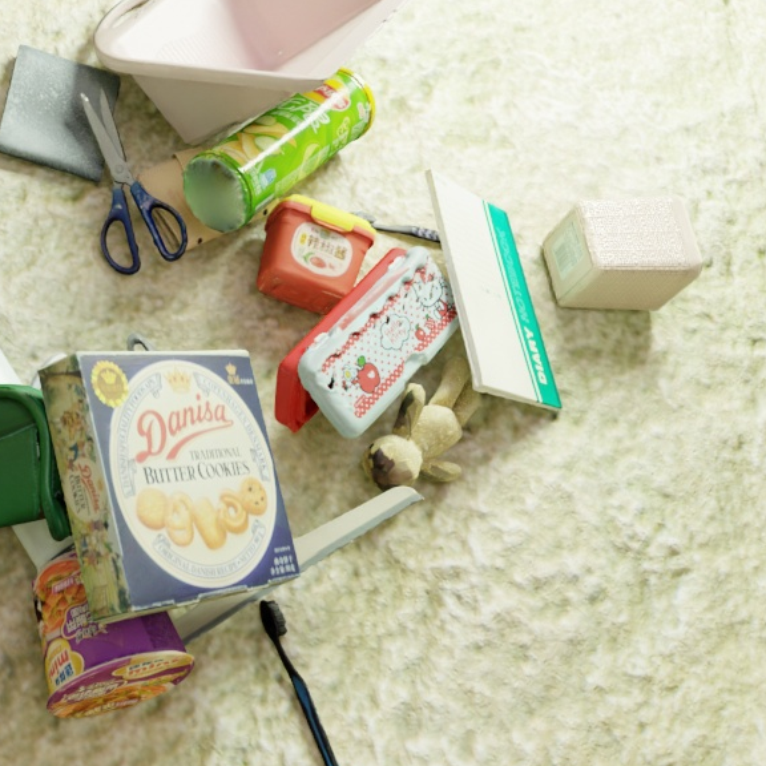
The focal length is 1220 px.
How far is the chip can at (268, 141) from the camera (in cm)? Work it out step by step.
Edges: (189, 208), (373, 94)
Actual size across the view ≈ 19.2 cm
Apparent size = √((373 − 189)² + (208 − 94)²) = 216 px
Depth = focal length × actual size / apparent size = 1220 × 19.2 / 216 = 108.4 cm
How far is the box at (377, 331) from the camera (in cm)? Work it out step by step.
Edges: (439, 267), (285, 426)
Actual size across the view ≈ 18.6 cm
Apparent size = √((439 − 285)² + (426 − 267)²) = 221 px
Depth = focal length × actual size / apparent size = 1220 × 18.6 / 221 = 102.7 cm
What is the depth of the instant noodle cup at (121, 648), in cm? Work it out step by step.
Edges: (71, 552), (71, 717)
Actual size across the view ≈ 12.0 cm
Apparent size = 717 − 552 = 165 px
Depth = focal length × actual size / apparent size = 1220 × 12.0 / 165 = 88.7 cm
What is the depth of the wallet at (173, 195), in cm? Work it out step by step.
Edges: (171, 155), (215, 239)
Actual size across the view ≈ 8.5 cm
Apparent size = √((215 − 171)² + (239 − 155)²) = 95 px
Depth = focal length × actual size / apparent size = 1220 × 8.5 / 95 = 109.2 cm
